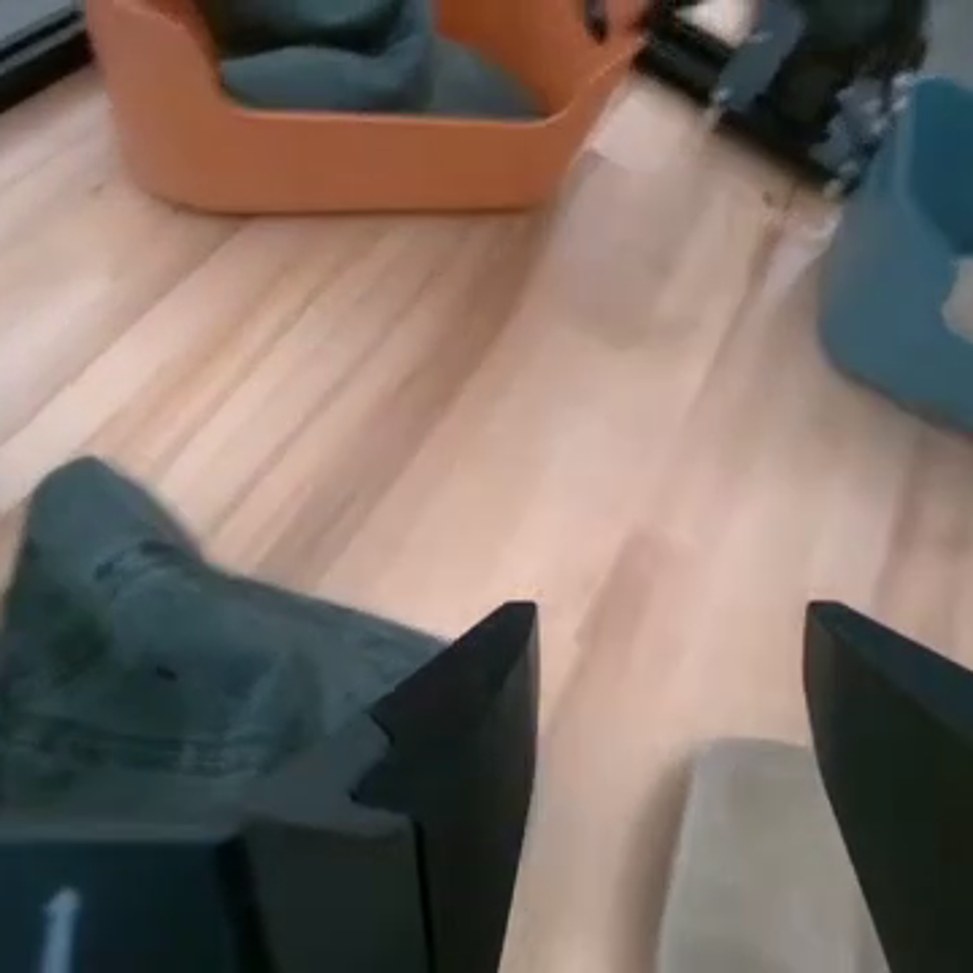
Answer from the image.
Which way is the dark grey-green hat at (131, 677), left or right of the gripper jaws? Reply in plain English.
Relative to my fingers, the dark grey-green hat at (131, 677) is on my left.
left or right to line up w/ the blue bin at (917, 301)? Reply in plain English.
In this image, the blue bin at (917, 301) sits on the gripper's right.
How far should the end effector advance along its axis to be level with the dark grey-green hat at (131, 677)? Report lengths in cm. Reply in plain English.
To be level with the dark grey-green hat at (131, 677), the gripper must still advance 17.0 cm.
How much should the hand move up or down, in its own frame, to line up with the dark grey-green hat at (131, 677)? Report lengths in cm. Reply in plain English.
The up/down move of the end effector in its own frame that lines it up with the dark grey-green hat at (131, 677) is 11.0 cm down.
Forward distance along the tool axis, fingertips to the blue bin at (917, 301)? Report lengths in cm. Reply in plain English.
The gripper's remaining advance to be level with the blue bin at (917, 301) is 39.4 cm.
